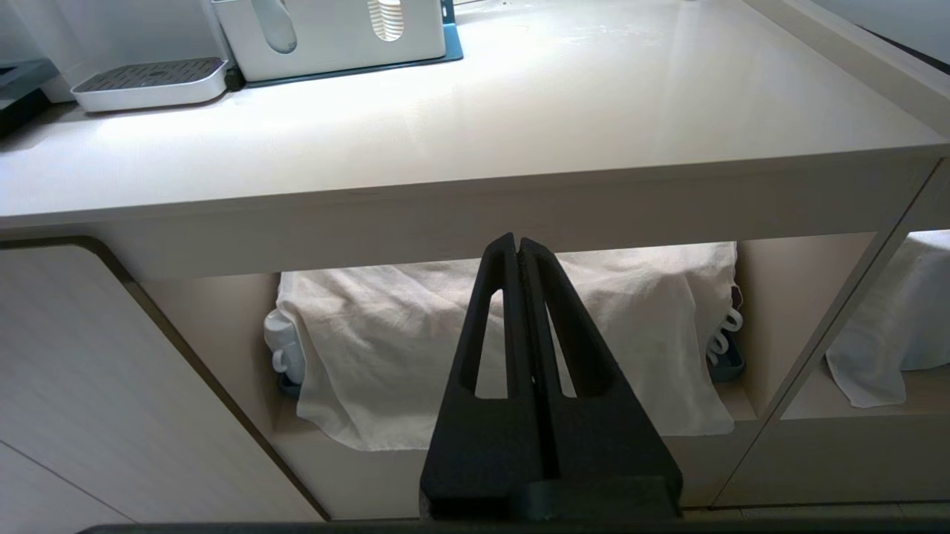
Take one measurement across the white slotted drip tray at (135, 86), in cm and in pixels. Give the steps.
True size: about 18.6 cm
Endpoints: (73, 93), (224, 78)
Size in the image = sqrt((224 - 73)^2 + (93 - 78)^2) = 152 px
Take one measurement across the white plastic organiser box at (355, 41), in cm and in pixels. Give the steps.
True size: about 27.8 cm
Endpoints: (229, 41), (445, 41)
Size in the image = 445 - 229 = 216 px
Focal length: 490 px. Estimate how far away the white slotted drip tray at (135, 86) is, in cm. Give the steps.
Distance = focal length * true size / size in the image = 490 * 18.6 / 152 = 60.0 cm
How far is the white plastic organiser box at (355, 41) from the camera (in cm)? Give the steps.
Distance = focal length * true size / size in the image = 490 * 27.8 / 216 = 63.1 cm
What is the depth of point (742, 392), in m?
0.80
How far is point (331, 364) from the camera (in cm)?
80.2
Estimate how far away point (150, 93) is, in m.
0.62
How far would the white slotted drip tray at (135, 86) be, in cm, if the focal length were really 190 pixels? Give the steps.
Distance = focal length * true size / size in the image = 190 * 18.6 / 152 = 23.3 cm
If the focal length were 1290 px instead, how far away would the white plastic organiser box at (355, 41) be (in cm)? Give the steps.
Distance = focal length * true size / size in the image = 1290 * 27.8 / 216 = 166.0 cm
